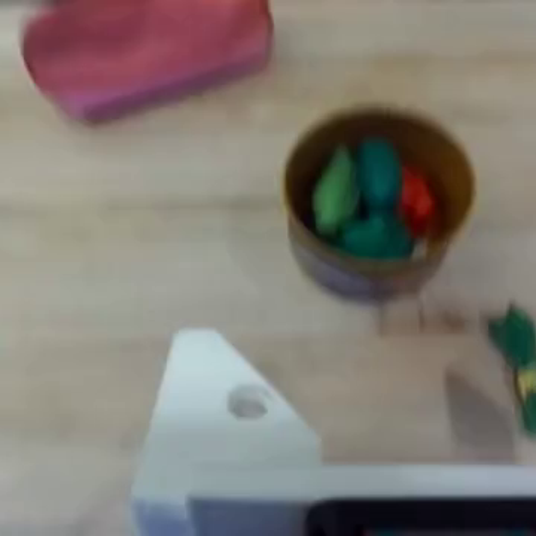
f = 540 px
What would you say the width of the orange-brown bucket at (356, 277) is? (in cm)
14.0
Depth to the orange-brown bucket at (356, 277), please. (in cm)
41.3
